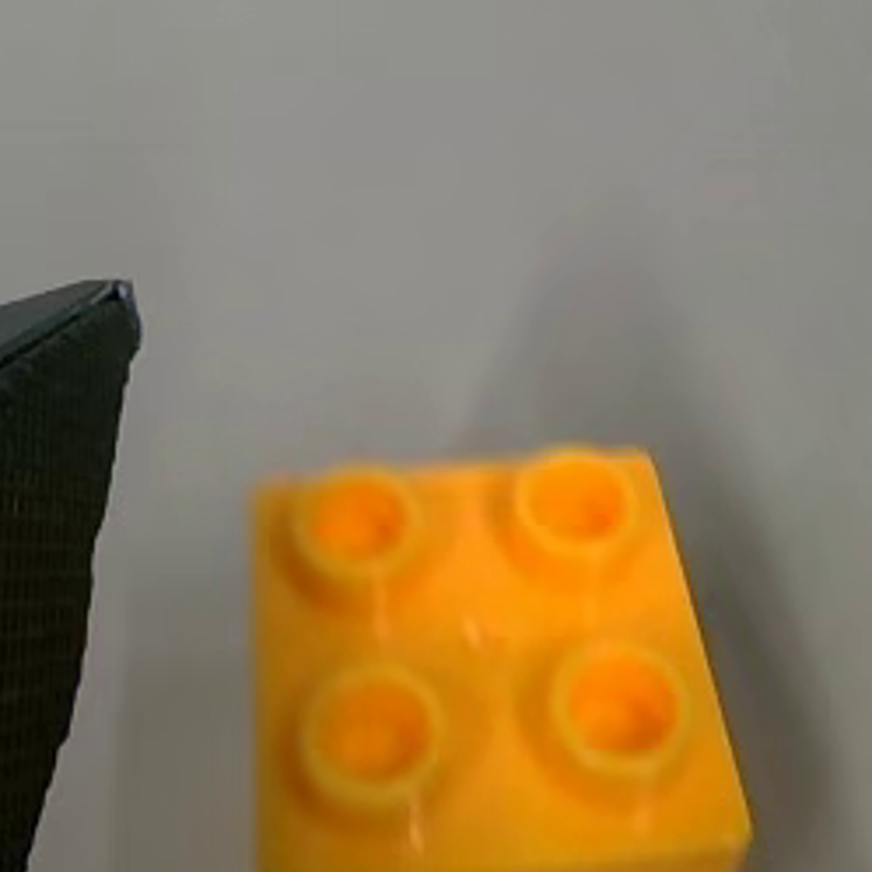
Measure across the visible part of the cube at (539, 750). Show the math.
Actual size: about 3.3 cm
Endpoints: (258, 785), (727, 727)
Apparent size = sqrt((727 - 258)^2 + (785 - 727)^2) = 473 px
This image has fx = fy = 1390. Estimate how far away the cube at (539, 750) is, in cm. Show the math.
Distance = focal length * actual size / apparent size = 1390 * 3.3 / 473 = 9.7 cm
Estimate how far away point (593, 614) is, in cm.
10.5
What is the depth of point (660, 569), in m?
0.108
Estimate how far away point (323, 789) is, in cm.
9.1
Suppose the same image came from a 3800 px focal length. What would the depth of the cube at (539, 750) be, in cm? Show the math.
Distance = focal length * actual size / apparent size = 3800 * 3.3 / 473 = 26.5 cm
